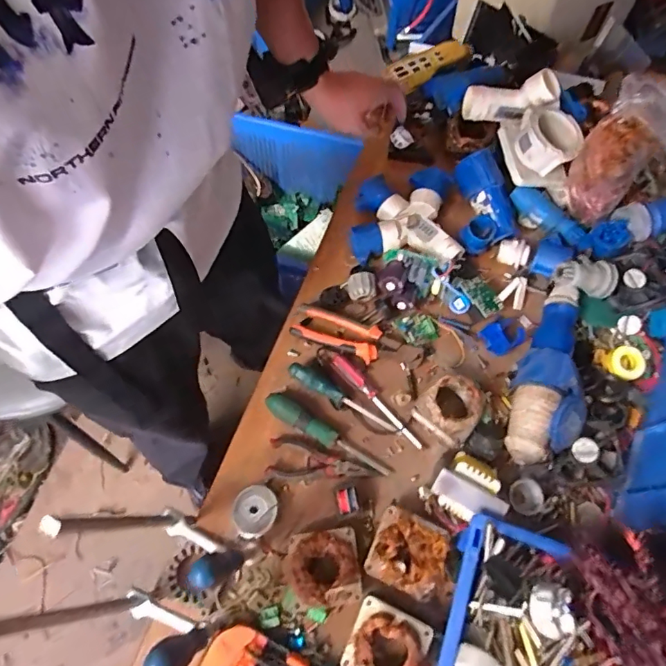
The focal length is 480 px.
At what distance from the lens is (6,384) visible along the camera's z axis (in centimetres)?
95.8

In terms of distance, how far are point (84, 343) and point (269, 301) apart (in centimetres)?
37.6

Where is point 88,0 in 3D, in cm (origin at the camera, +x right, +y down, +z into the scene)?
(-11.9, -16.2, 23.4)

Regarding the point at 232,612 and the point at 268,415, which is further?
the point at 268,415

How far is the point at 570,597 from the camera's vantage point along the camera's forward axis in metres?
0.504

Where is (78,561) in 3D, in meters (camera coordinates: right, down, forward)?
(-0.634, 0.570, 1.199)

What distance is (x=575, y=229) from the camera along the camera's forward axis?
74.8 centimetres

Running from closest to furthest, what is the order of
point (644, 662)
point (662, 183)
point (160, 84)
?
point (160, 84) → point (644, 662) → point (662, 183)

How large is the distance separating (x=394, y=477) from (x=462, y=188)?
471 millimetres

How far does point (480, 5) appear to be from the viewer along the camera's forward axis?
4.171 feet

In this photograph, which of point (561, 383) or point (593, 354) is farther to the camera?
point (593, 354)

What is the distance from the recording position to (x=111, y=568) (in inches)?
47.11

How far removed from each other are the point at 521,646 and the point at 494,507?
5.39 inches

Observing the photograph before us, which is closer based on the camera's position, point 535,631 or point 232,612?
point 535,631

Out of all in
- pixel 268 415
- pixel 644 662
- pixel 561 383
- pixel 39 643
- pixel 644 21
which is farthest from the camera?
pixel 644 21

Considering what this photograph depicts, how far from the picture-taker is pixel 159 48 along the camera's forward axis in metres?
0.330

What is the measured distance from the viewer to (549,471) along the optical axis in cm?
63.4

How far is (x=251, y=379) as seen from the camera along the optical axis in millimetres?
1399

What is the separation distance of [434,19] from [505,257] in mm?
1255

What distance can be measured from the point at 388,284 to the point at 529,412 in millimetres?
251

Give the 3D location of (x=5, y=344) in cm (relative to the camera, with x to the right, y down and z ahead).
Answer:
(-32.2, 1.1, 47.4)

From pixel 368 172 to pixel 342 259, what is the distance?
17.8 cm

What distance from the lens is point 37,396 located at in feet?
3.134
